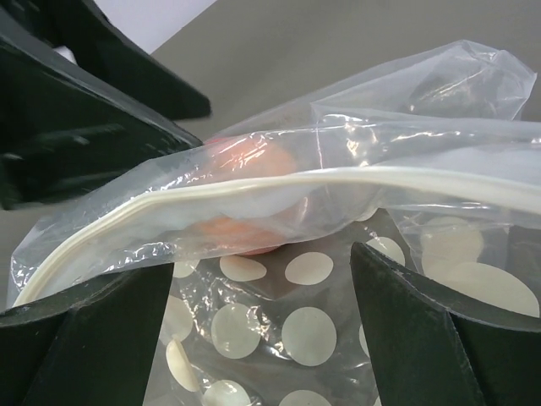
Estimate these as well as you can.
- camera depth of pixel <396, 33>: 30.3 cm
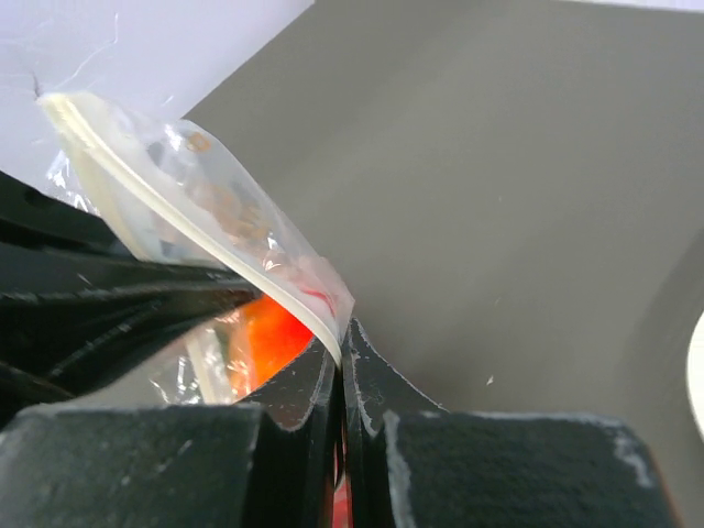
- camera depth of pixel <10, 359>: 13.6 cm
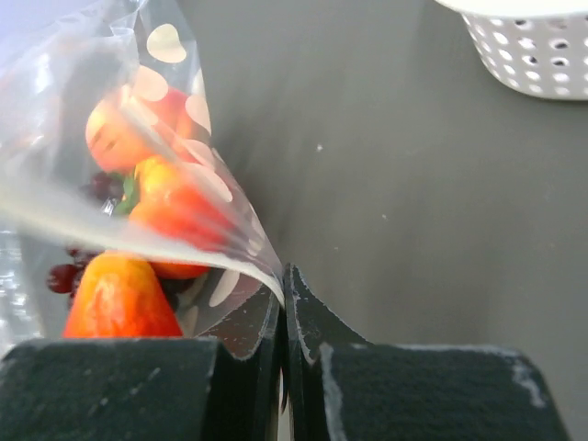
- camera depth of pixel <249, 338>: 7.6 cm
